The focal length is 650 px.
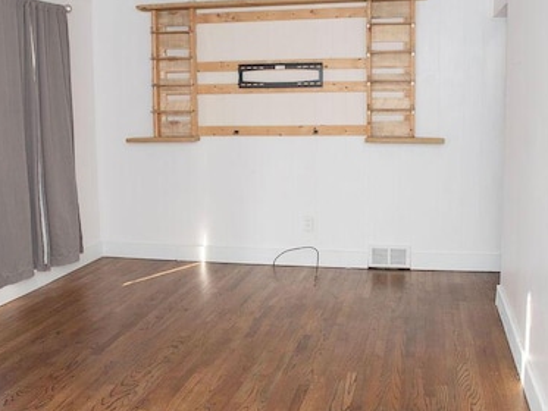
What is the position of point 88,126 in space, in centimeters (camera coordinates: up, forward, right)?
(71, 582, -166)

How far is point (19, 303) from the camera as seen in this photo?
473 centimetres

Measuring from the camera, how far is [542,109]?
9.57 ft

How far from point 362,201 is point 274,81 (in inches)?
49.6

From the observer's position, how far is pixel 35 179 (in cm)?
490

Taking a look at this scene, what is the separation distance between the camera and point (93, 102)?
587 centimetres

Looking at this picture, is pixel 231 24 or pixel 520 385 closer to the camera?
pixel 520 385

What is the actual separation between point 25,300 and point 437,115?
3.47m

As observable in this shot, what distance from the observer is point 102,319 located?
14.3 ft

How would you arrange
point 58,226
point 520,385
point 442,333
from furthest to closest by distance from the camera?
point 58,226, point 442,333, point 520,385

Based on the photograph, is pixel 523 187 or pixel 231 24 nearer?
pixel 523 187

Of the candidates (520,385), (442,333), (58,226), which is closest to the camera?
(520,385)

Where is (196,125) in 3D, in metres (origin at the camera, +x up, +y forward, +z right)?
(0.70, 5.64, -0.68)

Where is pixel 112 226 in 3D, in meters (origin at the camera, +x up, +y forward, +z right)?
(-0.19, 6.05, -1.50)

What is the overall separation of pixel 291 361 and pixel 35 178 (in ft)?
8.26

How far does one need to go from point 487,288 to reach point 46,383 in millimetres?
3174

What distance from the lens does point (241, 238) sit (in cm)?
575

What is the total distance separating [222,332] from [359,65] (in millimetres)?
2510

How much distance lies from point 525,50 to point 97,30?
3.84 meters

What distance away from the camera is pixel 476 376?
3385 millimetres

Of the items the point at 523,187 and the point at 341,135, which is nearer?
the point at 523,187

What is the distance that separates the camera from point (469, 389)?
3.23 meters

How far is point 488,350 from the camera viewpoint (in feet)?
12.3
